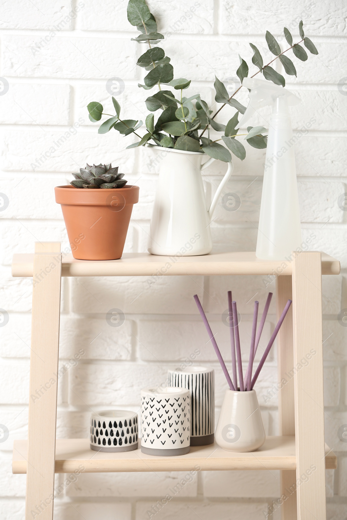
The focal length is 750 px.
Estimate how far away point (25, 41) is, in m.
1.239
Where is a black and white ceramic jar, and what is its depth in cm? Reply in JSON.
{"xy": [197, 401], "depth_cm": 114.0}
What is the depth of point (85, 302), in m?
1.268
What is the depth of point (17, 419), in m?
1.266
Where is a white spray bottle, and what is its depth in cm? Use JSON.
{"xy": [277, 173], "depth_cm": 112.9}
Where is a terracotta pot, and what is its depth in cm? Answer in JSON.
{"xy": [97, 219], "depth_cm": 108.5}
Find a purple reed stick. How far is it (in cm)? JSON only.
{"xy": [232, 336], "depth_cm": 114.6}
